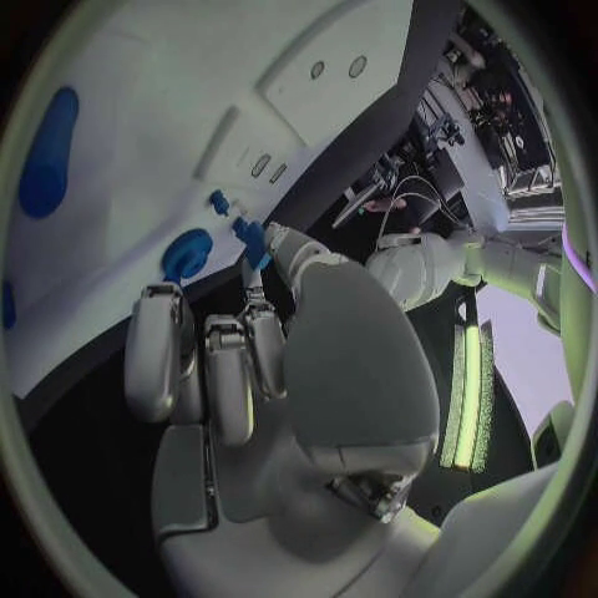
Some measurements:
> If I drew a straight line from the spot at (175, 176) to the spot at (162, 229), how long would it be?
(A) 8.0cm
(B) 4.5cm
(B) 4.5cm
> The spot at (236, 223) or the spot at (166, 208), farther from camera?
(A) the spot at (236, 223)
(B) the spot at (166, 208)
(A) the spot at (236, 223)
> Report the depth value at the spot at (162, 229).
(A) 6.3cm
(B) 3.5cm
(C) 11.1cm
(C) 11.1cm
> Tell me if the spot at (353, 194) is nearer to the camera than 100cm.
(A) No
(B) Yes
(A) No
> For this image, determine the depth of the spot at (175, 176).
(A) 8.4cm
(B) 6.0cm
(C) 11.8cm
(A) 8.4cm
